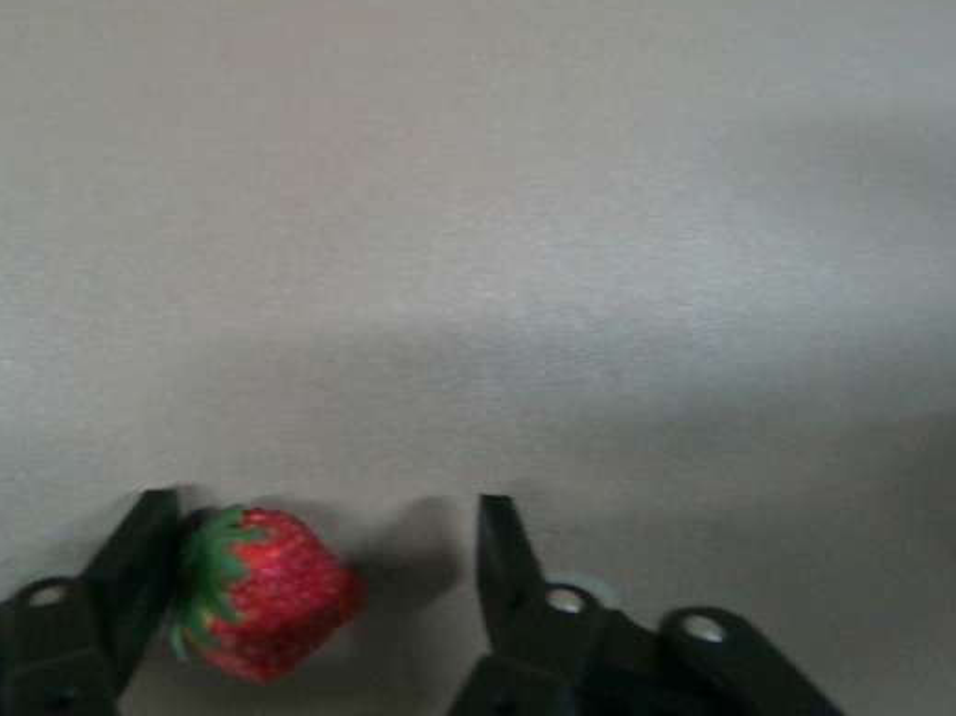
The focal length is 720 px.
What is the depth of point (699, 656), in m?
0.10
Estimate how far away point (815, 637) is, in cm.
17.6
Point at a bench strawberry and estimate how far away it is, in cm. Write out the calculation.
Position in the image: (262, 589)
Edges: (178, 568), (347, 620)
Apparent size = sqrt((347 - 178)^2 + (620 - 568)^2) = 177 px
Physical size ≈ 3.5 cm
Distance = focal length * physical size / apparent size = 720 * 3.5 / 177 = 14.2 cm
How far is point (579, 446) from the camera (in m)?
0.17
